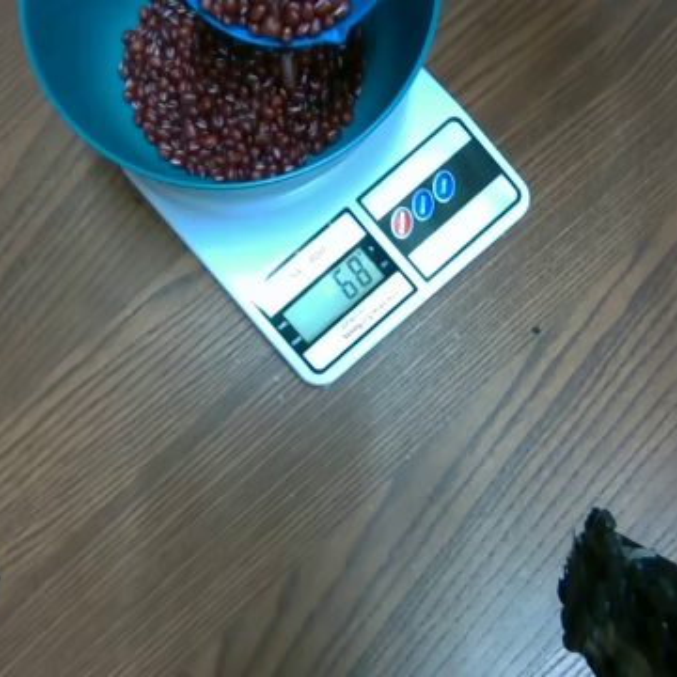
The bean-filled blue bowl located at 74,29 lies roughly 26.3 cm from the fingertips.
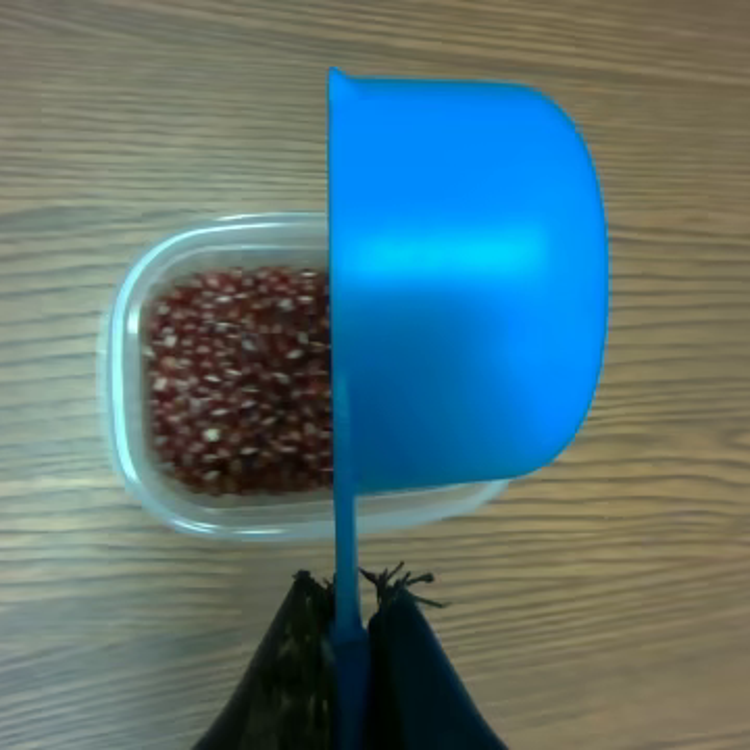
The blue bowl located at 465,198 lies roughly 6.2 cm from the fingertips.
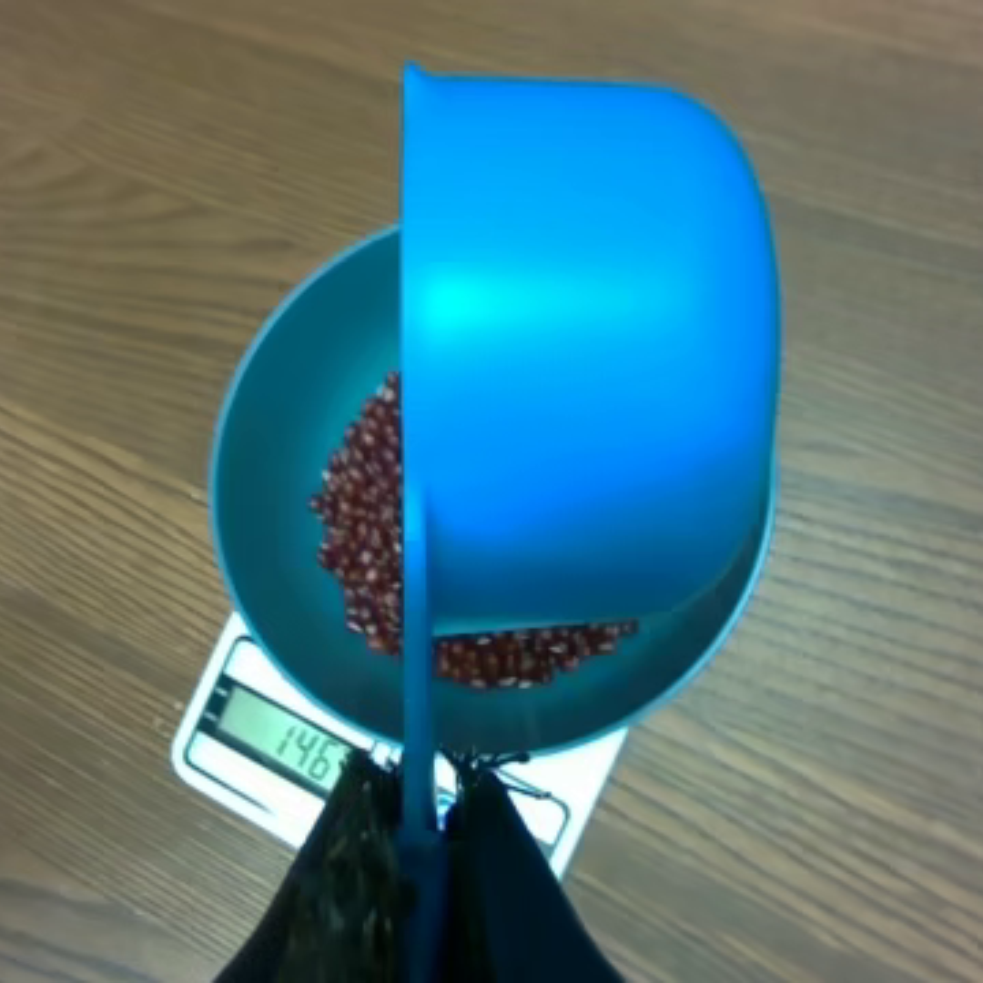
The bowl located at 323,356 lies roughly 23.1 cm from the fingertips.
